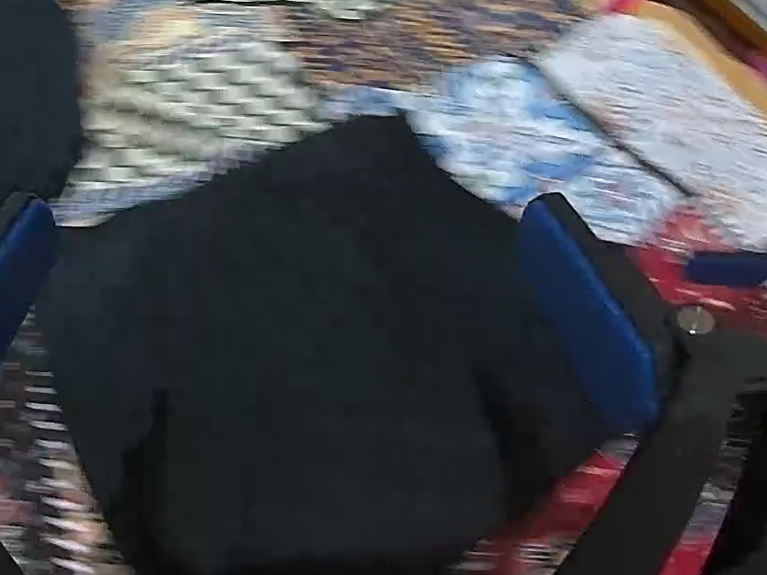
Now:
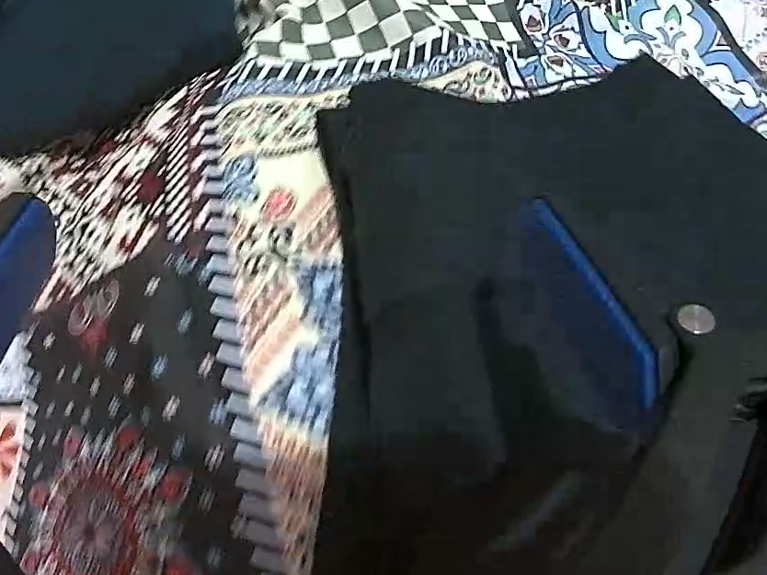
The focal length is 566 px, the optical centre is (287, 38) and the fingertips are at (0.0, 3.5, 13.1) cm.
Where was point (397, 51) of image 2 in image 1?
[208, 163]
